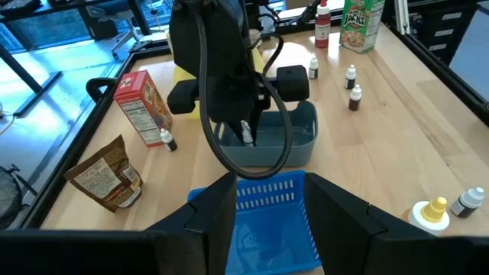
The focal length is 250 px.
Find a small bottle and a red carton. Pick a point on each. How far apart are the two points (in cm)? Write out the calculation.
Small bottle: pixel (166, 137), depth ≈ 43.2 cm
Red carton: pixel (138, 99), depth ≈ 39.4 cm
Difference in the image plane ≈ 7.0 cm
Depth difference = 43.2 - 39.4 = 3.8 cm
Straight-line distance = √(difference in the image plane² + depth difference²) = √(7.0² + 3.8²) = 8.0 cm
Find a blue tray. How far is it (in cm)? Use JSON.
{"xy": [272, 248], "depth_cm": 30.6}
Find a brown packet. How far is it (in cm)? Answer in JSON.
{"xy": [104, 176], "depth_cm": 33.8}
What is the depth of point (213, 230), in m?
0.065
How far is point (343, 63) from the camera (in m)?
0.557
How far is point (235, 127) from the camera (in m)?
0.361
